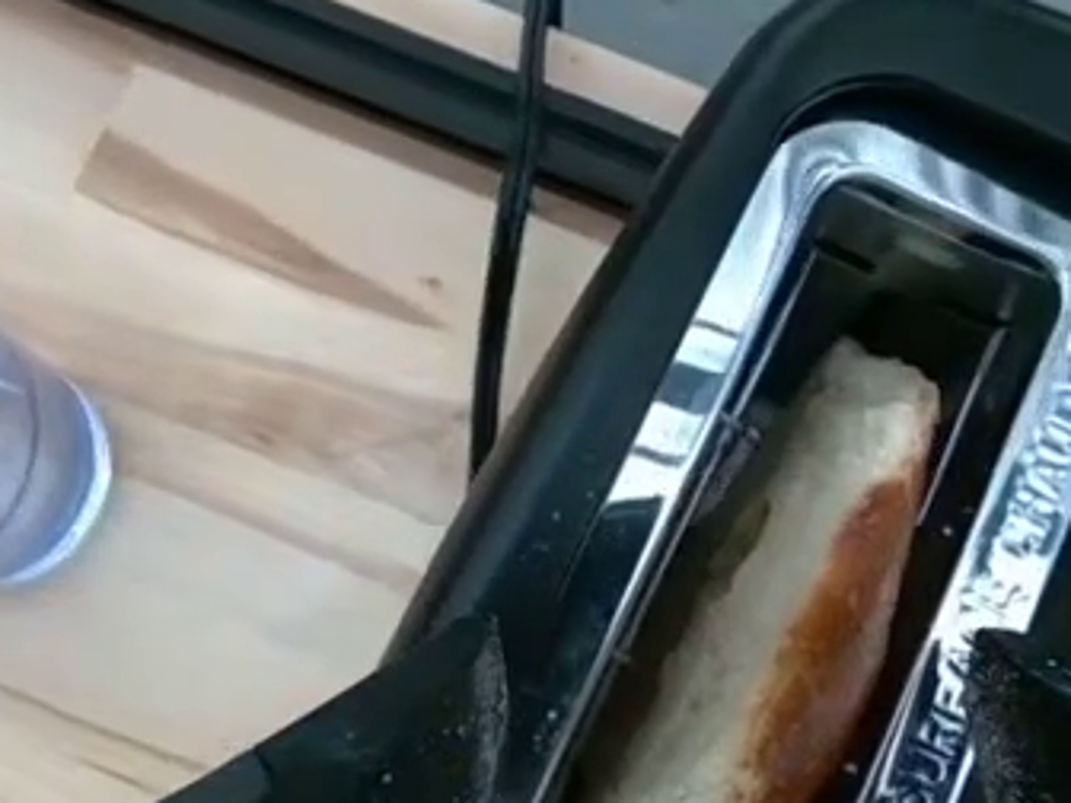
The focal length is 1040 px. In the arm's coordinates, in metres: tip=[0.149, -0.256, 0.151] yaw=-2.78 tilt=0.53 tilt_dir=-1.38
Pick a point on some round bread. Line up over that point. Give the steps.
Round bread: at (763, 654)
Going straight down, the gripper lands at: (714, 666)
Offset right in the image ≈ 0.006 m
Offset up in the image ≈ 0.001 m
Image right, in the arm's axes = (cos(yaw), sin(yaw)) = (cos(-2.78), sin(-2.78)) = (-0.935, -0.354)
Image up, in the arm's axes = (-sin(yaw), cos(yaw)) = (0.354, -0.935)
Move = offset right × image right + offset up × image up = 0.006 × (-0.935, -0.354) + 0.001 × (0.354, -0.935) = (-0.005, -0.003) m
Target = tip + move = (0.149, -0.256) + (-0.005, -0.003) = (0.144, -0.259) m
Length of the move = √((-0.005)² + (-0.003)²) = 0.006 m
Lined up before moving (within 0.02 m)? 0.006 < 0.02, so yes
